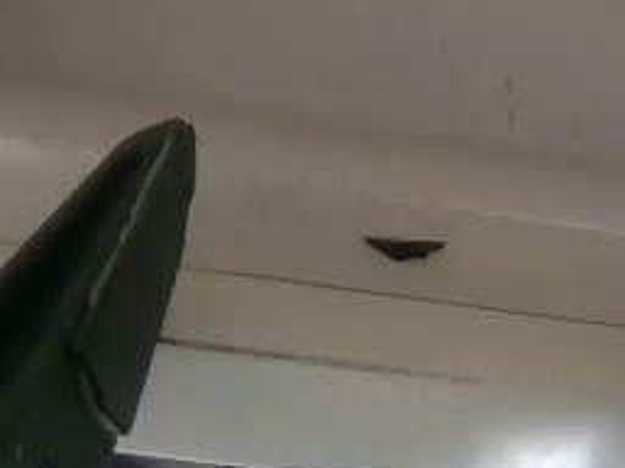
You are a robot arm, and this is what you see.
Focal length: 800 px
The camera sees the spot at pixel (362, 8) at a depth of 11 in.
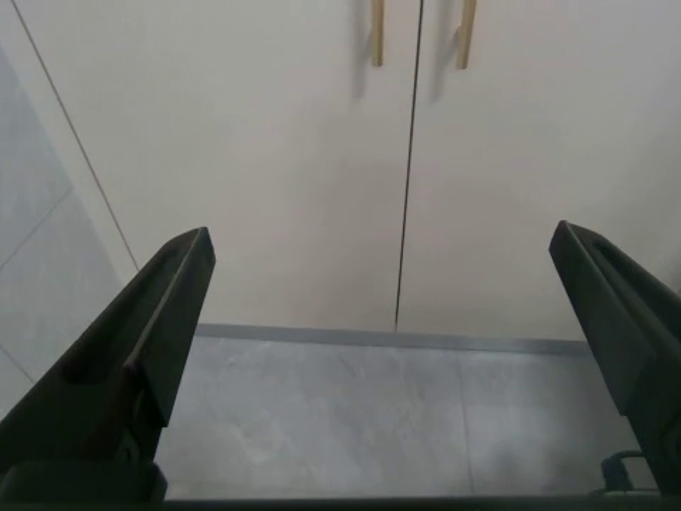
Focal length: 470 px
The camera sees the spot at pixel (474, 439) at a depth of 29 in.
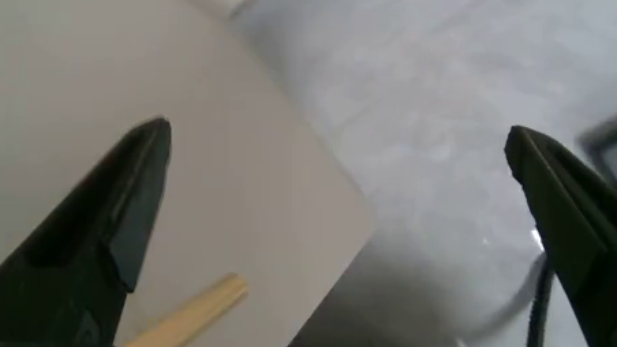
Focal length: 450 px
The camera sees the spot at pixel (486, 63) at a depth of 26 in.
